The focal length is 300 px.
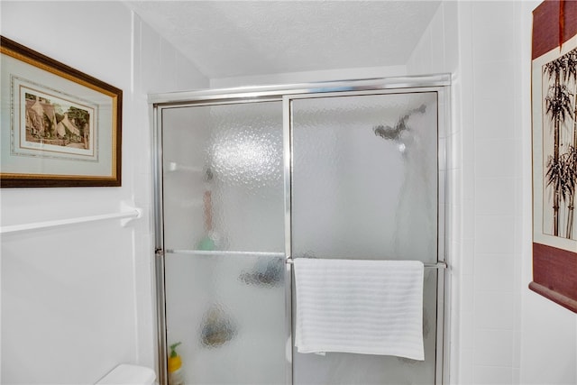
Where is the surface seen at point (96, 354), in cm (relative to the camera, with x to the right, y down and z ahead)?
(-75, 64, 116)

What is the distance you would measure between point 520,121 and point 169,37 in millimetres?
1672

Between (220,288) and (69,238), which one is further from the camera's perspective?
(220,288)

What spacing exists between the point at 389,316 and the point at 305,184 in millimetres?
652

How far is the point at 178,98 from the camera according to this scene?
54.9 inches

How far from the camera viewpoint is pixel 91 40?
1143 mm

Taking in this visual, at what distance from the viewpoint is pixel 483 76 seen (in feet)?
3.62

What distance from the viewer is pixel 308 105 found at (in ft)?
4.25

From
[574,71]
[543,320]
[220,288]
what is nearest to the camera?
[574,71]

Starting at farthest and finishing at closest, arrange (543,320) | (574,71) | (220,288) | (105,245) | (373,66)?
(373,66), (220,288), (105,245), (543,320), (574,71)

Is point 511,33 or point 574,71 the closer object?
point 574,71

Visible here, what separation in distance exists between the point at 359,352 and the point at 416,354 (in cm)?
23

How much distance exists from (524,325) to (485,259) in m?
0.28

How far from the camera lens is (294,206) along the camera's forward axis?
1307 mm

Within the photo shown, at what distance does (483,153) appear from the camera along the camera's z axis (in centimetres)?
111

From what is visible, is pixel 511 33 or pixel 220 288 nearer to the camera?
pixel 511 33

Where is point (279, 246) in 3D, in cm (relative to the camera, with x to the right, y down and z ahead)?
(-4, 24, 134)

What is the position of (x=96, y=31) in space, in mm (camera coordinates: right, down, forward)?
(-756, -634, 1163)

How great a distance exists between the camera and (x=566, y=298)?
0.87 metres

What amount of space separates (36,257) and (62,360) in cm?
39

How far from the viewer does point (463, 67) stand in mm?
1108

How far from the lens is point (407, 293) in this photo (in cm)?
120

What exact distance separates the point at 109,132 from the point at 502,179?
1.54 m
